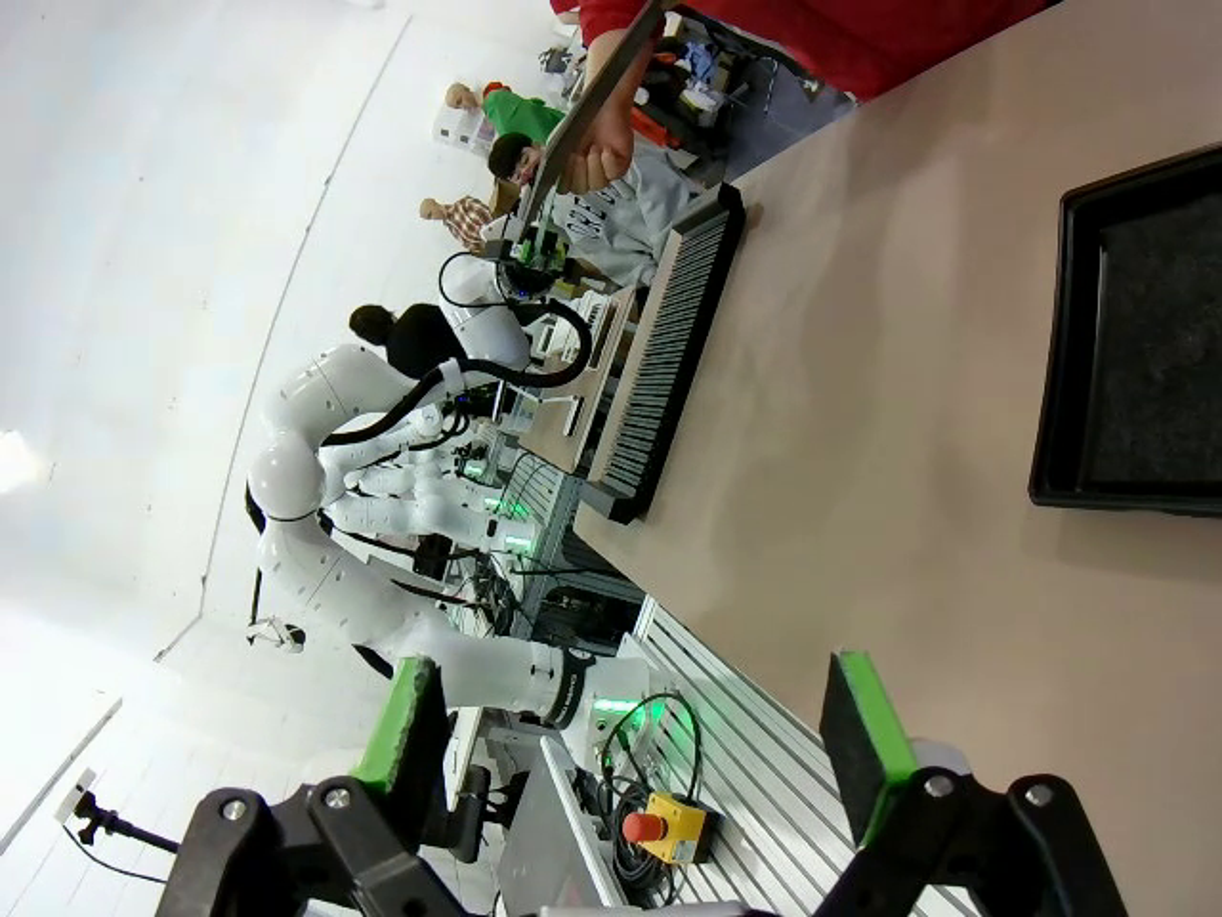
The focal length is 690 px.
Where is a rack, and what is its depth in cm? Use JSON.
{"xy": [667, 344], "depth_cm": 96.8}
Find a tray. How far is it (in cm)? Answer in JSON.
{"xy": [1056, 344], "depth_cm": 31.3}
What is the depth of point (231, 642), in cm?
462.3
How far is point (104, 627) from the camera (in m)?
3.873
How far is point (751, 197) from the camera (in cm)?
88.7
